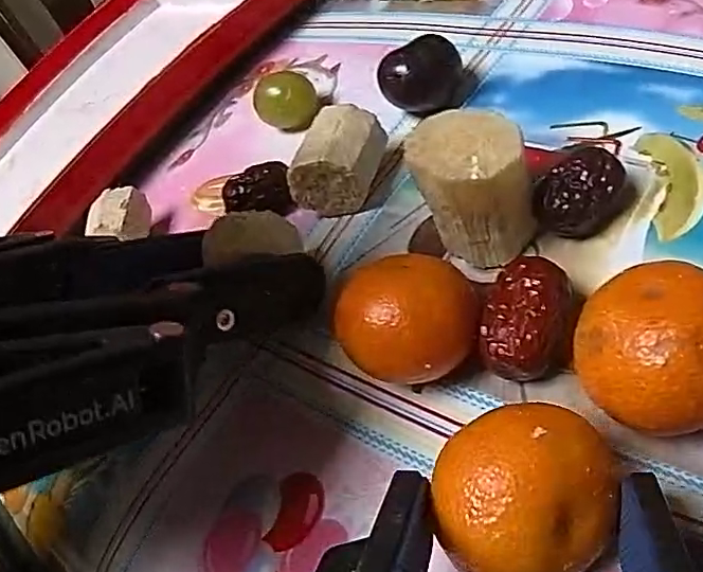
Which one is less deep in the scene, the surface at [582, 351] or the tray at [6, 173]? The surface at [582, 351]
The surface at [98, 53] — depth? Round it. 44 centimeters
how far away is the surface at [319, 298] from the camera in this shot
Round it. 19 centimeters
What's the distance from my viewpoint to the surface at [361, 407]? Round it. 17 centimeters
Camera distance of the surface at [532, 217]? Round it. 17 centimeters
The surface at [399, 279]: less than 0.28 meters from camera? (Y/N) Y
